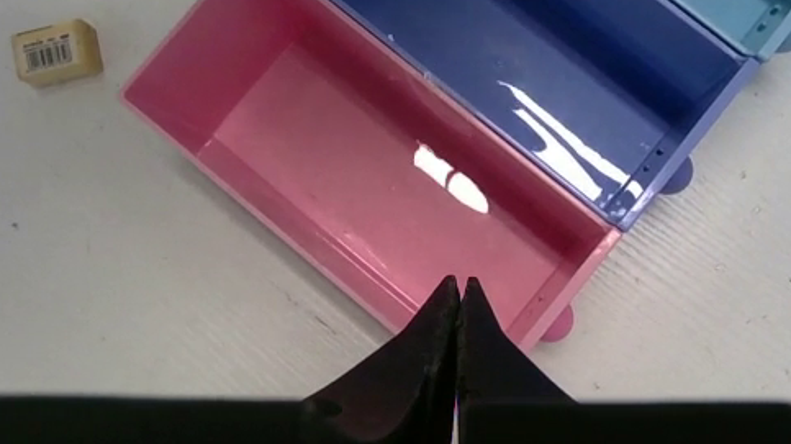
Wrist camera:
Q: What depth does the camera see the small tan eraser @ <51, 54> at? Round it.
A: 29 centimeters
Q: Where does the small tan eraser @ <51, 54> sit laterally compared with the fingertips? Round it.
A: Left 19 centimeters
